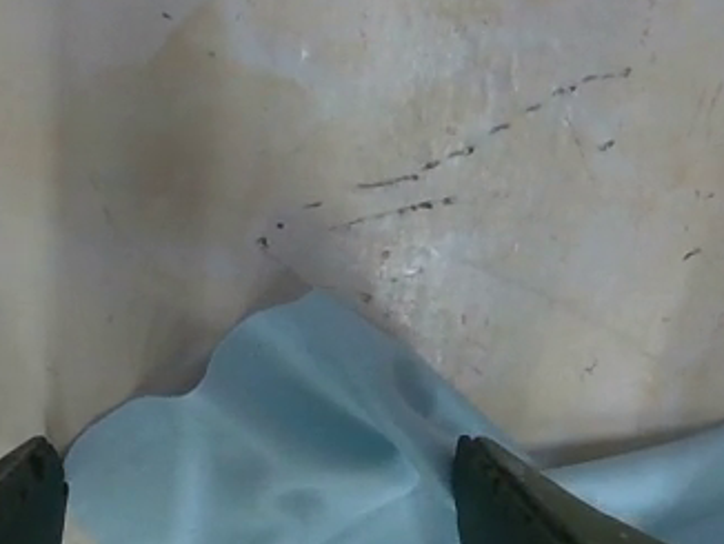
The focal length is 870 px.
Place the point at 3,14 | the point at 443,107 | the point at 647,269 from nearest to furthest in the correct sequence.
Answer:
the point at 3,14 → the point at 443,107 → the point at 647,269

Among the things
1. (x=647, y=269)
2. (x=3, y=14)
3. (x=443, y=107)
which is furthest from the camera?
(x=647, y=269)

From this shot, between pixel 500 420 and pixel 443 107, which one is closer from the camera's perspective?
pixel 443 107

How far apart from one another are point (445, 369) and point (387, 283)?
0.070ft

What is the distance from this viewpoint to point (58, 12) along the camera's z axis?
0.408ft

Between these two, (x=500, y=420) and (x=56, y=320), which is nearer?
(x=56, y=320)

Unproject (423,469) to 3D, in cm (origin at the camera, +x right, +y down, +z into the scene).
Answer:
(1.0, 3.4, 15.1)

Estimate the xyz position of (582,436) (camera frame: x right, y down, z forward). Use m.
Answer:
(0.043, 0.033, 0.175)

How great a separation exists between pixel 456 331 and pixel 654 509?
5.9cm

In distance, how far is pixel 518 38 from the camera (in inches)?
5.74

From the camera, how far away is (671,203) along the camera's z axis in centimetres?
16.4

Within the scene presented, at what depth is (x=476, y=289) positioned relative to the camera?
15.8 cm

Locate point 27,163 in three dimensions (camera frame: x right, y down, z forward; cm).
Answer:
(-5.1, -1.7, 12.9)

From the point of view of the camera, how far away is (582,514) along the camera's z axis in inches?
4.21

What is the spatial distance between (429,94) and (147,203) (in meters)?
0.048

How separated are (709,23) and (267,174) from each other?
0.078 metres

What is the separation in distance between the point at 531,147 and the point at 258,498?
0.076 metres

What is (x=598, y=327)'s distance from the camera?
16.8 centimetres

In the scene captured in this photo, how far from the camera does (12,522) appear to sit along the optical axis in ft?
0.358

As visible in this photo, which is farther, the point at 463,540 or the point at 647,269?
the point at 647,269

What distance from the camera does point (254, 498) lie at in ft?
0.493

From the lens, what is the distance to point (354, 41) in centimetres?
13.8

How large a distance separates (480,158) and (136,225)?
0.191ft
